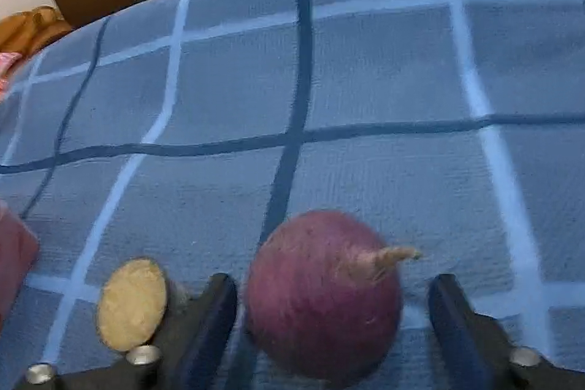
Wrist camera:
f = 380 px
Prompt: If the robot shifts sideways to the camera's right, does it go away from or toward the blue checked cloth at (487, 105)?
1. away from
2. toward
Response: 2. toward

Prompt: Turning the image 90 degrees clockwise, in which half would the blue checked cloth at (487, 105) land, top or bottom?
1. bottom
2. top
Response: 1. bottom

